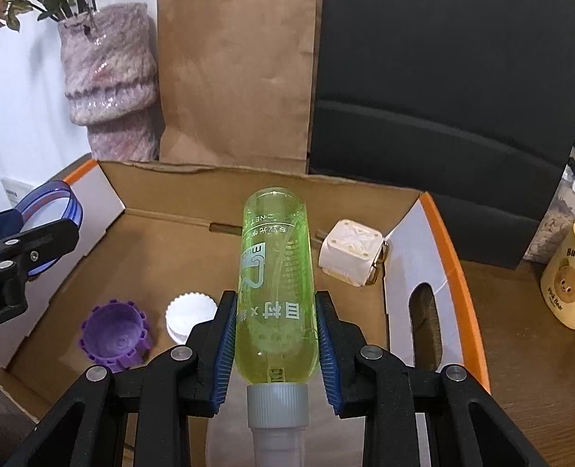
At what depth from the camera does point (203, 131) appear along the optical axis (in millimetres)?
307

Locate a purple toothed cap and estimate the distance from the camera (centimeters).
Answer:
[114,334], 16.2 centimeters

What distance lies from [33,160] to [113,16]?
61.3 centimetres

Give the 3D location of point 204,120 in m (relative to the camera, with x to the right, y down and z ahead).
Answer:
(-0.094, -0.128, 0.298)

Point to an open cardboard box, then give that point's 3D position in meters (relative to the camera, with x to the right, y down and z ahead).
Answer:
(435, 233), at (0.103, 0.001, 0.183)

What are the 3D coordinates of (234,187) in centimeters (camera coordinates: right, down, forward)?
(-4.6, -4.0, 24.7)

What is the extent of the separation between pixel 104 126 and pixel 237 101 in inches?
7.08

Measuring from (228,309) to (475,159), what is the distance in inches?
8.99

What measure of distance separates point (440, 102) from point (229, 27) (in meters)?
0.213

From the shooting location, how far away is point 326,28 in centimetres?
17.9

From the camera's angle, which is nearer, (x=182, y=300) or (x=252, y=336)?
(x=252, y=336)

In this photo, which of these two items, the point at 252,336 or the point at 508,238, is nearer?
the point at 252,336

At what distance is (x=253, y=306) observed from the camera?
98 millimetres

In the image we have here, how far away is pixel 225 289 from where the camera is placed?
22.2cm

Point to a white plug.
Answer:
[350, 252]

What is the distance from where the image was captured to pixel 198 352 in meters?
0.077

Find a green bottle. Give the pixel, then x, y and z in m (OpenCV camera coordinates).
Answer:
(275, 280), at (-0.004, 0.017, 0.103)

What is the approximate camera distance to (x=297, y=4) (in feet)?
0.683

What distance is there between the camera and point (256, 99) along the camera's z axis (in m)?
0.265

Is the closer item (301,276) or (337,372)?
(337,372)

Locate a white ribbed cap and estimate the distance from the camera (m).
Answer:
[191,310], 0.182 m

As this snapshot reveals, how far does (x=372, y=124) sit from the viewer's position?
0.216m
